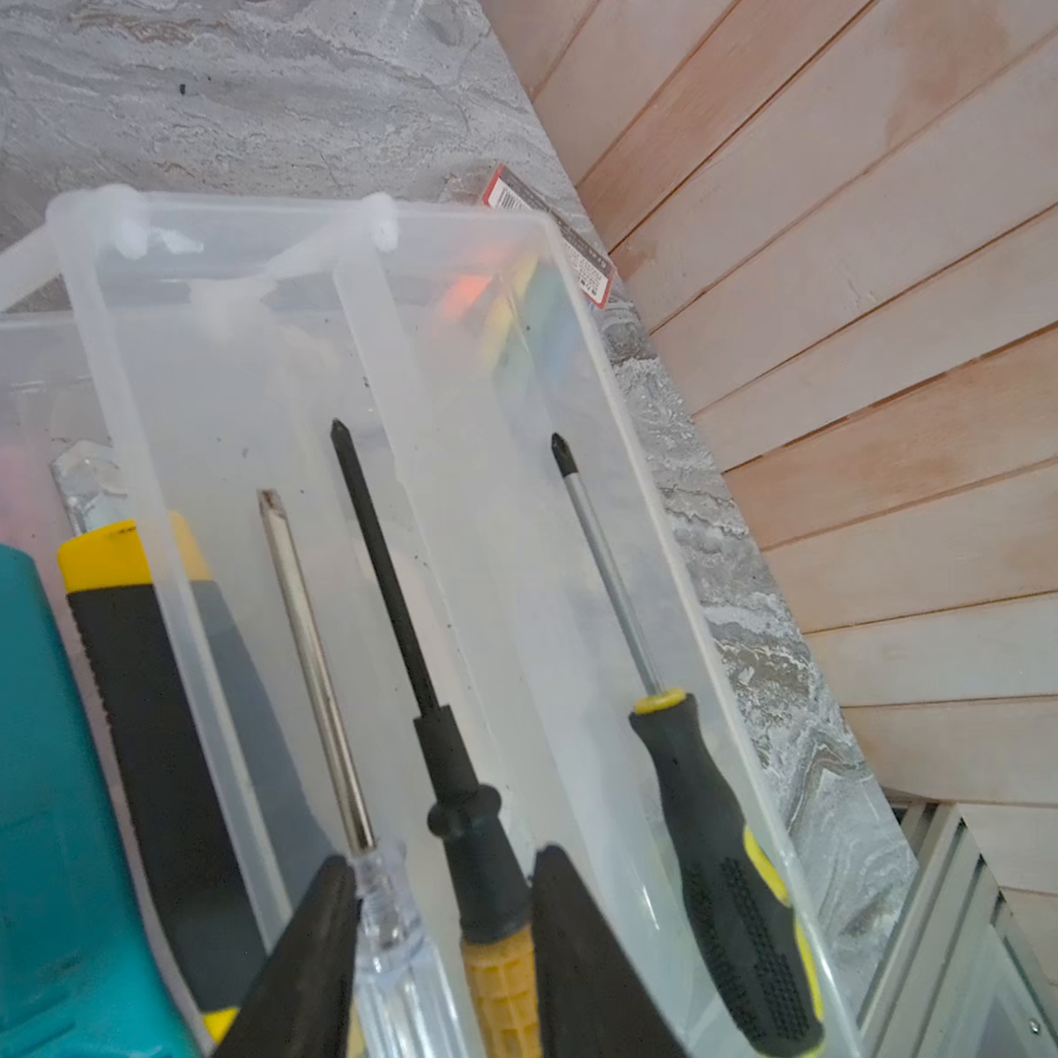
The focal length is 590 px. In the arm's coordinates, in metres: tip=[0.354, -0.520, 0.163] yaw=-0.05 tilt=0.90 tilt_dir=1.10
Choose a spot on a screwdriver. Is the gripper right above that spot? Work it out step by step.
Screwdriver: pixel (745, 923)
Going straight down, the gripper lands at: (368, 864)
Offset right in the picture ≈ 0.094 m
Offset up in the picture ≈ -0.016 m
Picture right, in the arm's axes = (cos(yaw), sin(yaw)) = (cos(-0.05), sin(-0.05)) = (0.999, -0.050)
Picture up, in the arm's axes = (-sin(yaw), cos(yaw)) = (0.050, 0.999)
Move = offset right × picture right + offset up × picture up = 0.094 × (0.999, -0.050) + (-0.016) × (0.050, 0.999) = (0.093, -0.021) m
New position = tip + move = (0.354, -0.520) + (0.093, -0.021) = (0.447, -0.541) m
Length of the move = √(0.093² + (-0.021)²) = 0.095 m
Lined up (within 0.02 m)? 0.095 ≥ 0.02, so no
